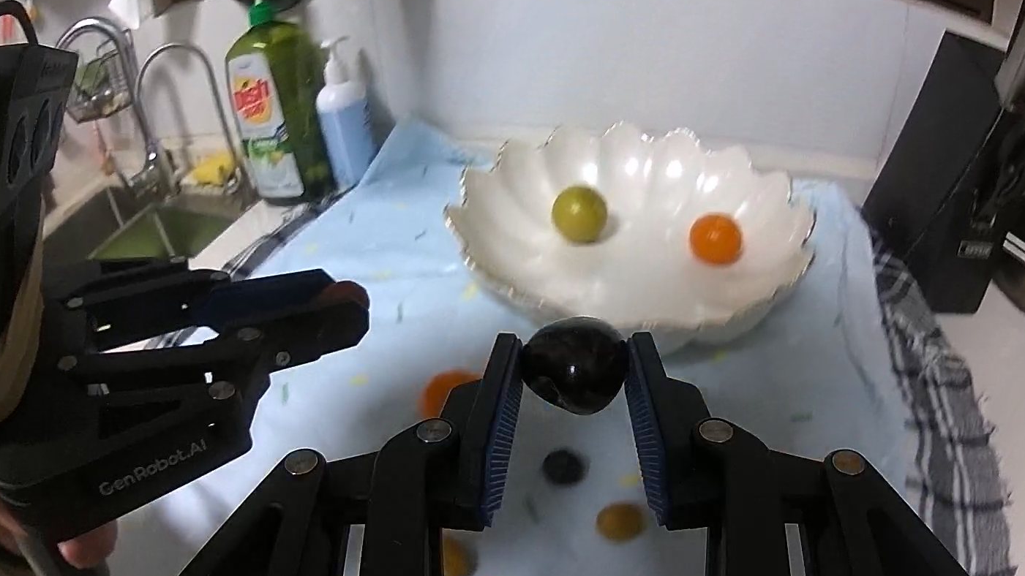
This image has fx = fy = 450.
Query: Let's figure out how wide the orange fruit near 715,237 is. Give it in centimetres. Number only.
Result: 4.4
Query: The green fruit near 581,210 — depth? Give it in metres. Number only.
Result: 0.369
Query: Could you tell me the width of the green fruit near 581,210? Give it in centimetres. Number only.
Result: 4.6
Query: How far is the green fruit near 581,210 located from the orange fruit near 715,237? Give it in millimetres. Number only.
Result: 111
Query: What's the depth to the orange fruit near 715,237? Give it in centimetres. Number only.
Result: 34.9
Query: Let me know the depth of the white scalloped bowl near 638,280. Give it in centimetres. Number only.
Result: 35.1
